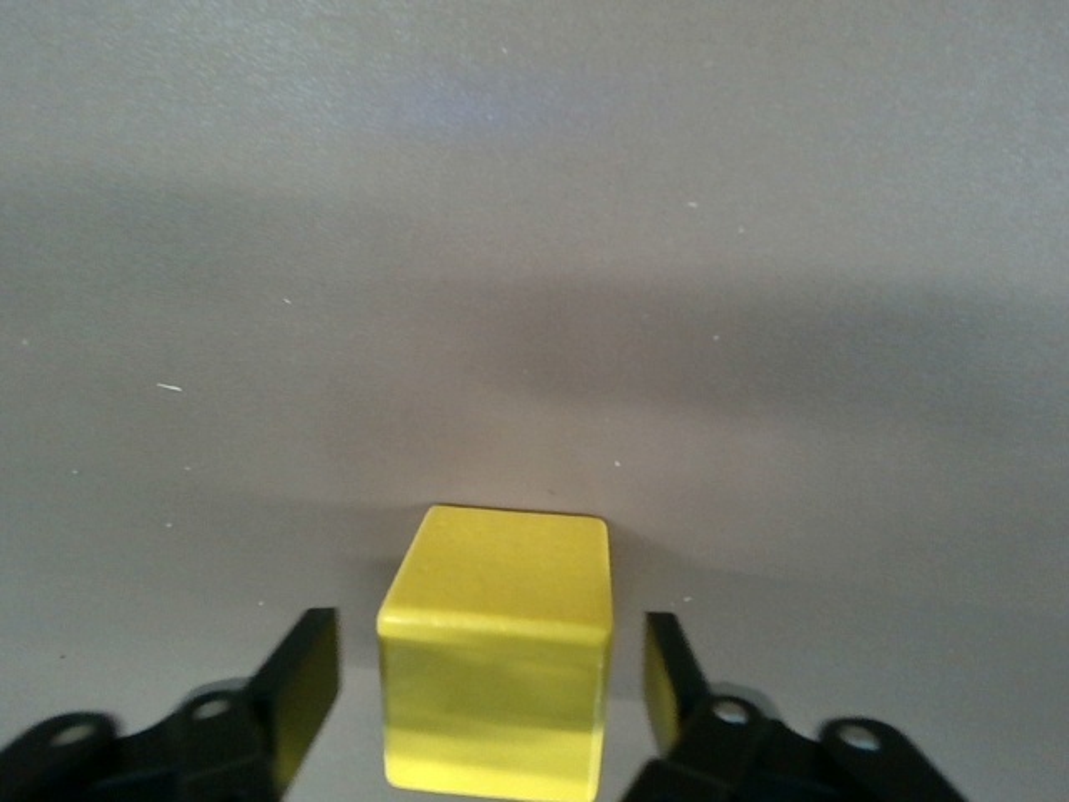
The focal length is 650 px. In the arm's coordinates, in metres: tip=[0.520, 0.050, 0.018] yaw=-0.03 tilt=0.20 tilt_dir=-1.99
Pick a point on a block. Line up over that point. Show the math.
Block: at (496, 667)
Going straight down, the gripper lands at: (496, 638)
Gap right in the image ~ 0.004 m
Gap up in the image ~ 0.010 m (measured in the arm's xy plane; from this camera angle, the point appears below the landing spot)
Image right, in the arm's axes = (cos(yaw), sin(yaw)) = (cos(-0.03), sin(-0.03)) = (1.000, -0.030)
Image up, in the arm's axes = (-sin(yaw), cos(yaw)) = (0.030, 1.000)
Move = gap right * image right + gap up * image up = 0.004 * (1.000, -0.030) + 0.010 * (0.030, 1.000) = (0.004, 0.010) m
Target = tip + move = (0.520, 0.050) + (0.004, 0.010) = (0.524, 0.060) m
Distance to move = sqrt(0.004**2 + 0.010**2) = 0.011 m
Lined up before the move (within 0.02 m)? 0.011 < 0.02, so yes
